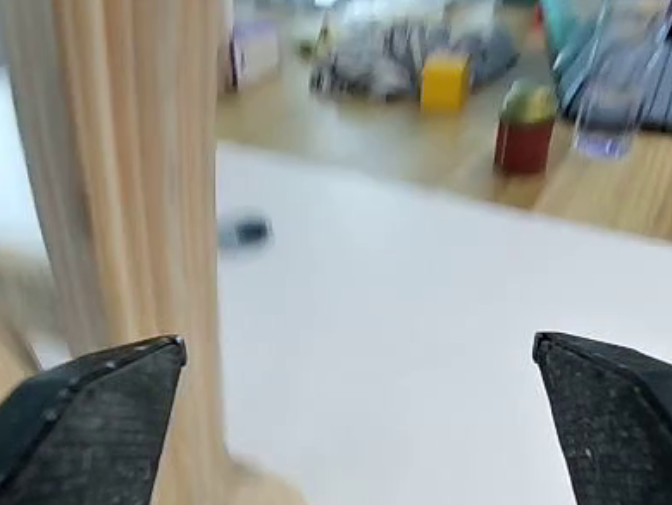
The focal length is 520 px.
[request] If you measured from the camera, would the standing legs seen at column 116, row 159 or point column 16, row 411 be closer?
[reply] point column 16, row 411
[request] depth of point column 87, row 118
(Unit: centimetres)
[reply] 9.9 cm
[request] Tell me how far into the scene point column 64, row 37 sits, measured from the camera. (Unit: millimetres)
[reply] 93 mm
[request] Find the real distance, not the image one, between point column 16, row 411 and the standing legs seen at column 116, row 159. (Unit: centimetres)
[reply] 5.5 cm
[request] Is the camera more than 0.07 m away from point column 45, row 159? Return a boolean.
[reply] true
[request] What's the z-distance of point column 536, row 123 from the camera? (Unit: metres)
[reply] 0.487 m
